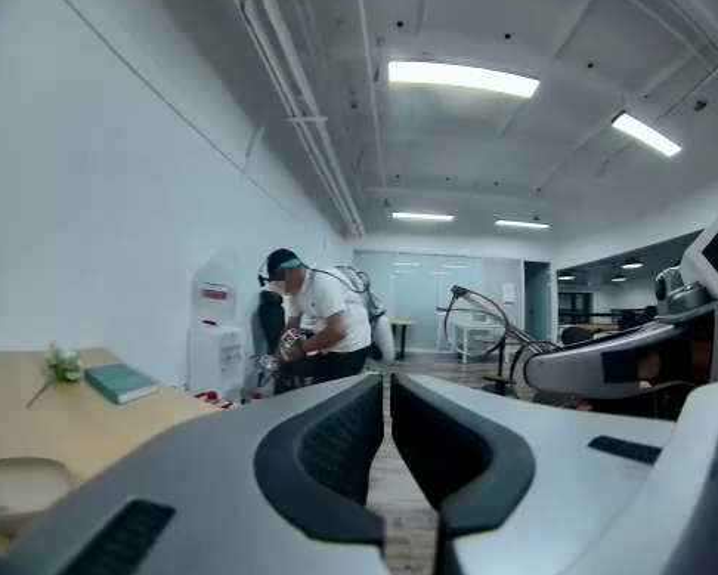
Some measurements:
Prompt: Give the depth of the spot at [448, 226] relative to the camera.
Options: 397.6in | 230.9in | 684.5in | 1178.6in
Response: 230.9in

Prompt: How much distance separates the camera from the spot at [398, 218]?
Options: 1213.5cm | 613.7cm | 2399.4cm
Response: 613.7cm

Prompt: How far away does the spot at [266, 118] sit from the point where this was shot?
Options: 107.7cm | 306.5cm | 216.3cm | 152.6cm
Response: 216.3cm

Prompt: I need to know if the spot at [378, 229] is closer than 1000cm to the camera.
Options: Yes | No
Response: Yes

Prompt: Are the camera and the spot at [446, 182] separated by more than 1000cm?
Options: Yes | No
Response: No

